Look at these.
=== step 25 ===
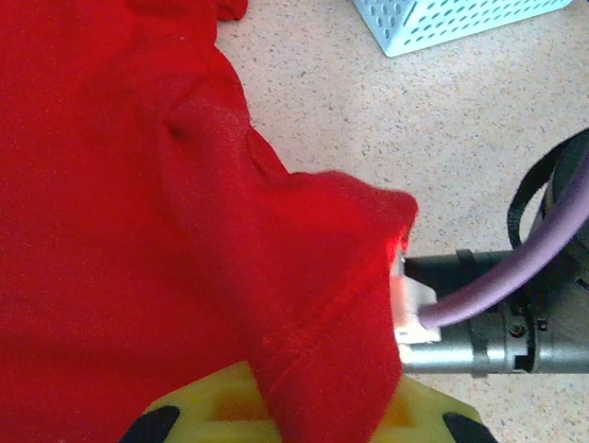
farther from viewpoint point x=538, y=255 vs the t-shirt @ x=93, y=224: The t-shirt @ x=93, y=224.
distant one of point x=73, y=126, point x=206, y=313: Point x=73, y=126.
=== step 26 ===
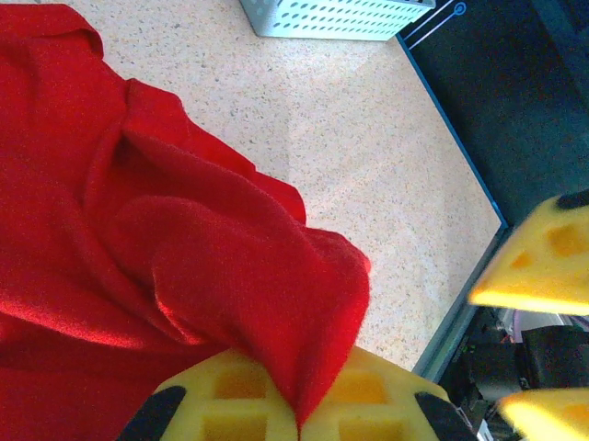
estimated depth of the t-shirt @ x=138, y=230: 0.167 meters.
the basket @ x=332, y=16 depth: 0.411 meters.
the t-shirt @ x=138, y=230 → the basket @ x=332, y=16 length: 0.361 meters.
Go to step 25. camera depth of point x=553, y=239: 0.095 meters.
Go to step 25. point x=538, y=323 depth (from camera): 0.161 meters.
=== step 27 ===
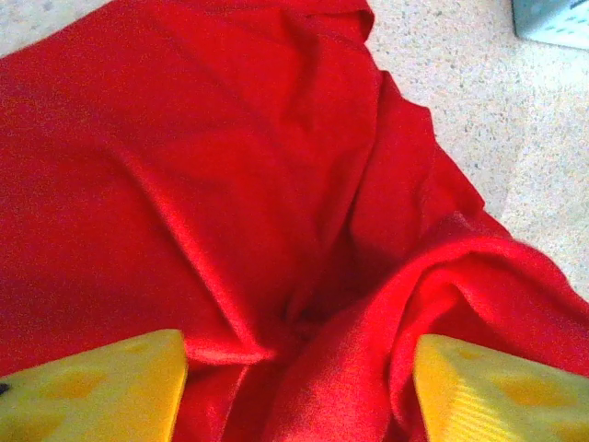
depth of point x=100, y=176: 0.131 meters.
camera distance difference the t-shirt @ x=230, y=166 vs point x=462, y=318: 0.040 meters.
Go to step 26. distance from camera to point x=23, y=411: 0.160 meters.
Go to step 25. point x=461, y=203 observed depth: 0.371 meters.
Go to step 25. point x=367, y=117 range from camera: 0.384 meters.
